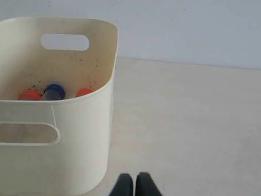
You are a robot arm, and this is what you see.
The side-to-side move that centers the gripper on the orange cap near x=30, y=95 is 18 centimetres left.
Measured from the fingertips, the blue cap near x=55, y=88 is 39 centimetres away.
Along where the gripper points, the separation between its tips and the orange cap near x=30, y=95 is 35 centimetres.
